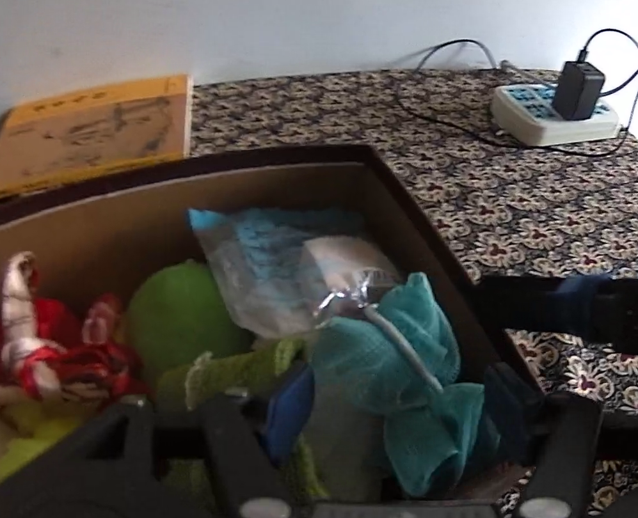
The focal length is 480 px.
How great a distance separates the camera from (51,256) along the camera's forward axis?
0.864ft

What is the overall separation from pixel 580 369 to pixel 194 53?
546 mm

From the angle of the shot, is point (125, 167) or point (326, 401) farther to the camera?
point (125, 167)

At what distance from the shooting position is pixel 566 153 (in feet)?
1.618

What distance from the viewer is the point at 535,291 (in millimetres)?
134

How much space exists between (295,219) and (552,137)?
366mm

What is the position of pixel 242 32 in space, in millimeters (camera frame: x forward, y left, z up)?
(544, 105, 280)

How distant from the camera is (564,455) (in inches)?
2.69

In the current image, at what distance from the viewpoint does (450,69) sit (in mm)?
637

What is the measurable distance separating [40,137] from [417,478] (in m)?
0.524

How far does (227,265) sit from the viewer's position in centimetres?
22.3

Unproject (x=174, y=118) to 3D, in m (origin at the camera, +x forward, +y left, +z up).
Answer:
(0.491, 0.163, 0.151)

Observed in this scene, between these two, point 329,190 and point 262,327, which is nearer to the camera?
point 262,327

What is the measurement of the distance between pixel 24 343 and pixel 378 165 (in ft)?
0.714

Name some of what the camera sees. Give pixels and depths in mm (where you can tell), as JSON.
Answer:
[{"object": "teal mesh bath sponge", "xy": [412, 343]}, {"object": "plastic-wrapped pack", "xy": [290, 273], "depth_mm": 227}, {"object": "black charger", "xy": [564, 109], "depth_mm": 481}, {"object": "yellow book", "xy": [91, 139], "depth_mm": 465}, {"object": "green ball", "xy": [175, 311], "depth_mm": 241}, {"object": "brown cardboard box", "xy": [425, 228], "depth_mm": 240}]

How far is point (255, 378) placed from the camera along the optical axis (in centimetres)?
16.9

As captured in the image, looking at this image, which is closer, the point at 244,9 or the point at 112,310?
the point at 112,310

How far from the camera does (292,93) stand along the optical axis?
0.561 metres
